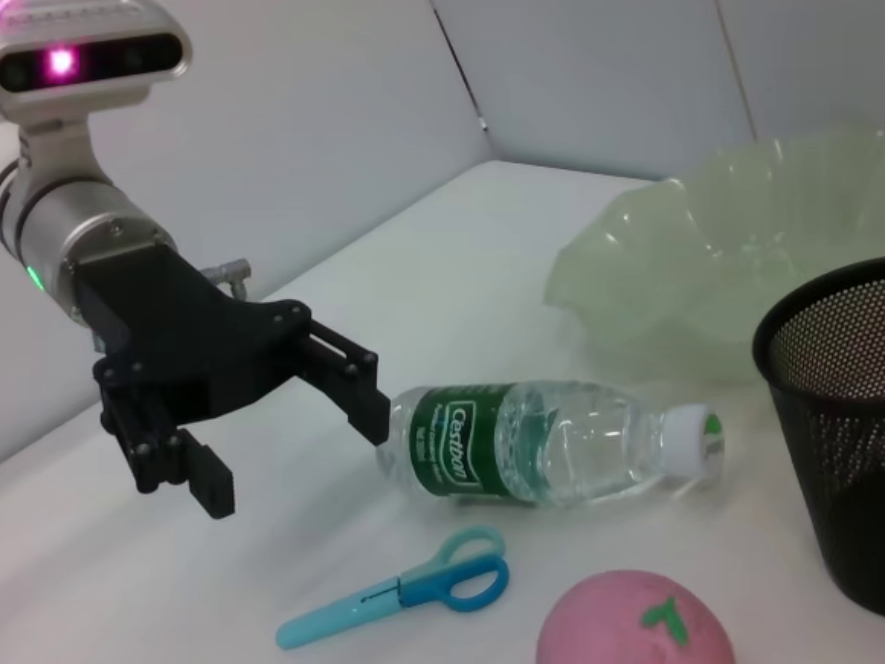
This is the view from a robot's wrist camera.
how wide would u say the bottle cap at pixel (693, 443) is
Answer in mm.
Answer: 27 millimeters
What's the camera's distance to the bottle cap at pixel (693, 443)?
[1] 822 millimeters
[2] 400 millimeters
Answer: 2
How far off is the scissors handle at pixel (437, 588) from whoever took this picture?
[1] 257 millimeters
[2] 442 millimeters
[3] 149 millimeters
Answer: 2
